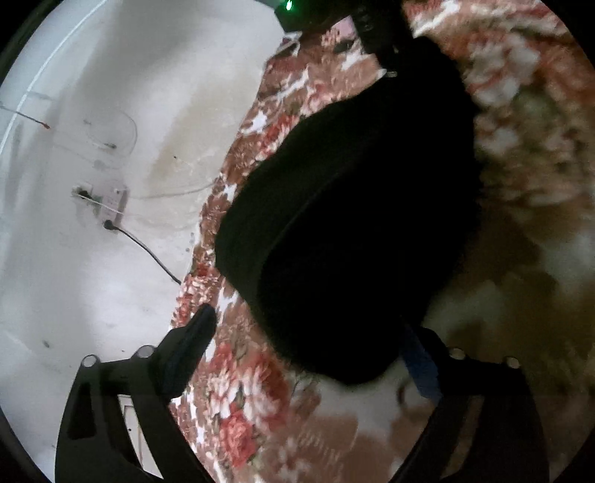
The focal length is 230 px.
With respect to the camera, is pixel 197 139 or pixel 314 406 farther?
pixel 197 139

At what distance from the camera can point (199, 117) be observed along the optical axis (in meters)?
0.695

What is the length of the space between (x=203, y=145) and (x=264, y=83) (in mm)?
360

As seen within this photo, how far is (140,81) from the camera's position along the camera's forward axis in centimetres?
52.8

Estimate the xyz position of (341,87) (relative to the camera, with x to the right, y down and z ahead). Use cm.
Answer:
(9.6, -37.3, 44.4)

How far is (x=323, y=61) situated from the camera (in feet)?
1.937

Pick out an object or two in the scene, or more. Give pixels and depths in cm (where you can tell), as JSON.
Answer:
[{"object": "black garment", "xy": [353, 223]}, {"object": "floral bedspread", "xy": [252, 400], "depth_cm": 23.8}, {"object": "socket block", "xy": [107, 201], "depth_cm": 57.5}, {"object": "pale floor", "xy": [93, 278]}]

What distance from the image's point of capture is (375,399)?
0.129 meters

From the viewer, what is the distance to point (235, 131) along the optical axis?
77.2 cm

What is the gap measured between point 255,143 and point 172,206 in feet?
1.234

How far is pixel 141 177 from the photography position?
0.648 metres

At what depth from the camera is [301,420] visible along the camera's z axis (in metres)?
0.167

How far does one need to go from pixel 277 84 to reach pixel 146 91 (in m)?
0.516

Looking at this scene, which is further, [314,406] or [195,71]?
[195,71]

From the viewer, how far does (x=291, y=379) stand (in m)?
0.201

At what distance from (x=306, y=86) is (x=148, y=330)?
3.653 feet

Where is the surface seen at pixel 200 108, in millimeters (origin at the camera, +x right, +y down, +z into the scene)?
(-380, -513, 684)

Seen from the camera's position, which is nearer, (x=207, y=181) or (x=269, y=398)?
(x=269, y=398)
